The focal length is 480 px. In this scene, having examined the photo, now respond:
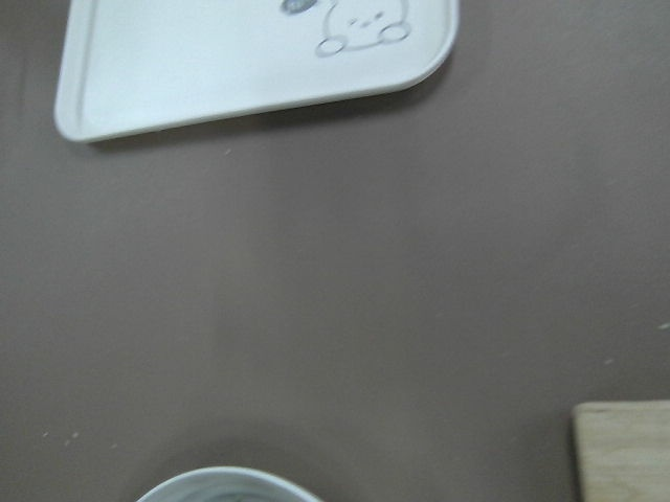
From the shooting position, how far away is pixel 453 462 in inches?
9.51

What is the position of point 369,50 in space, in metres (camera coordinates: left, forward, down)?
(-0.020, 0.298, -0.122)

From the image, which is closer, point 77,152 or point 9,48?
point 77,152

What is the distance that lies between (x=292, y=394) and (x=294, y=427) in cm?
1.8

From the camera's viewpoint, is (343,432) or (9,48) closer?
(343,432)

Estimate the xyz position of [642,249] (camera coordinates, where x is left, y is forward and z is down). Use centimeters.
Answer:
(-14.5, 22.9, 0.0)

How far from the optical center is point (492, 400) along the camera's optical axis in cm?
24.0

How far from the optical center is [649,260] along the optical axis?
22.7 cm

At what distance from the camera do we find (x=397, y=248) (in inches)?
10.70

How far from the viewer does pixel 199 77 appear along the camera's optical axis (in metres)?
0.34

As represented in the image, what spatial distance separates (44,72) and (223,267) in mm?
260

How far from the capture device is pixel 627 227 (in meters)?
0.23

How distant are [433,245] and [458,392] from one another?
0.08 m

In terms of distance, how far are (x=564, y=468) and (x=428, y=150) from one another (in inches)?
6.87

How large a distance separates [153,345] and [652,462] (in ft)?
0.92

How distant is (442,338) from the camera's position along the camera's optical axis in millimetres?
254

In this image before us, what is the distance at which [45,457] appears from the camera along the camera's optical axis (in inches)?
13.22

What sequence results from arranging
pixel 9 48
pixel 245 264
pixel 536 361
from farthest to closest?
1. pixel 9 48
2. pixel 245 264
3. pixel 536 361

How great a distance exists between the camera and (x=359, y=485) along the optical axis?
25.6 centimetres

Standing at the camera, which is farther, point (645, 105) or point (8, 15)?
point (8, 15)

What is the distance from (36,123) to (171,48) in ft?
0.46

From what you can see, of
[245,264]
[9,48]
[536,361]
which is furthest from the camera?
[9,48]

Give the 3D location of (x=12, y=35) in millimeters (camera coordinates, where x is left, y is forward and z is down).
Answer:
(296, 438, -196)
